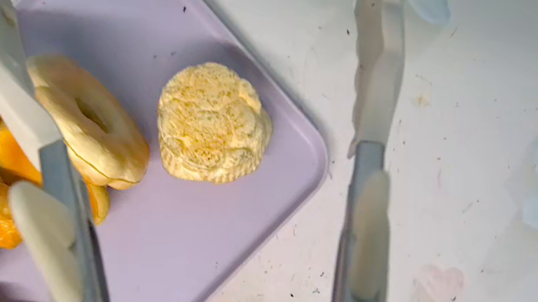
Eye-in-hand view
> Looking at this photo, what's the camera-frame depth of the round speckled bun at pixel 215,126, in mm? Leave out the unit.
339
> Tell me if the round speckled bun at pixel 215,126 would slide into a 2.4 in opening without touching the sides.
no
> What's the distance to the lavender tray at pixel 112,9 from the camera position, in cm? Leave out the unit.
39.7
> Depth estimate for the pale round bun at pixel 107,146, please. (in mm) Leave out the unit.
303
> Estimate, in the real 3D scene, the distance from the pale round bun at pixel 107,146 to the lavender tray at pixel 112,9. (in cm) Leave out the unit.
15.4
